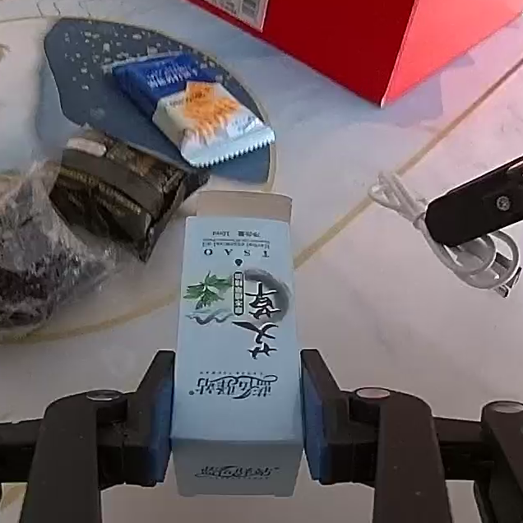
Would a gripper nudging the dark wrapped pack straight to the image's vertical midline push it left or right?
right
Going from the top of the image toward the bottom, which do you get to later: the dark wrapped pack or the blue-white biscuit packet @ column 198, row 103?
the dark wrapped pack
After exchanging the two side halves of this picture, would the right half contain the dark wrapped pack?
yes
